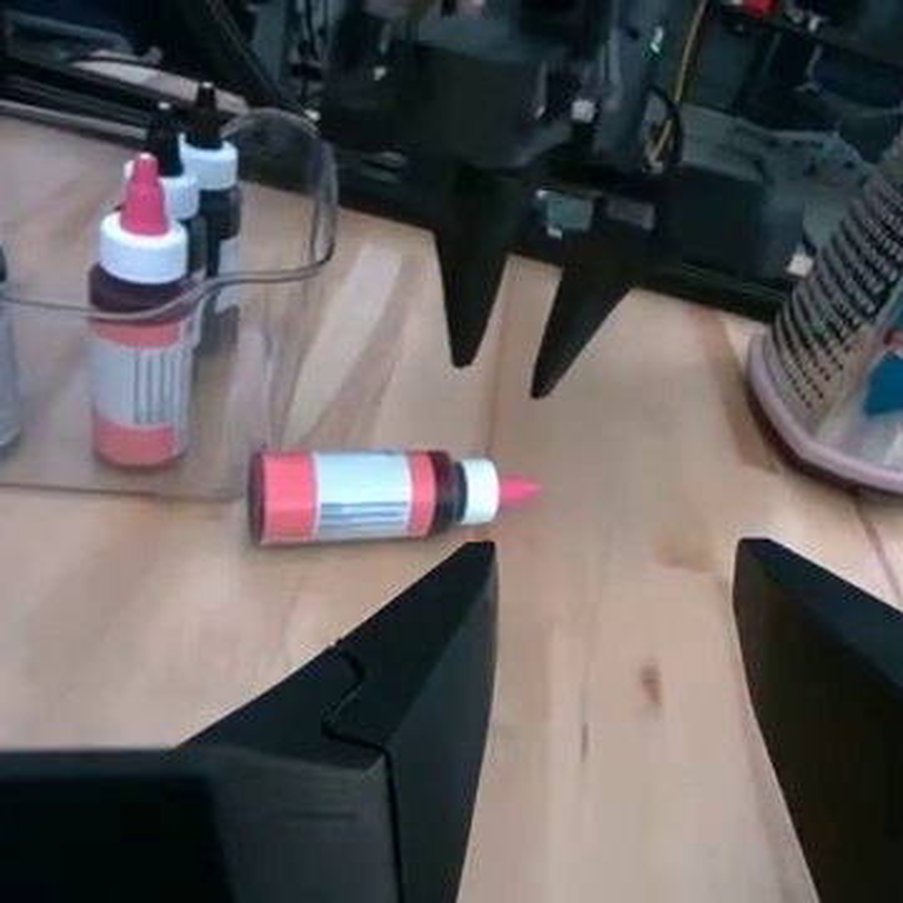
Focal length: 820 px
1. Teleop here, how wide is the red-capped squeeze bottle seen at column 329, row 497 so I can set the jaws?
Approximately 1.3 inches
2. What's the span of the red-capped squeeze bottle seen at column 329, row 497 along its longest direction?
Approximately 4.5 inches
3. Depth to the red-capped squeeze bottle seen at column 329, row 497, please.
Approximately 12.2 inches
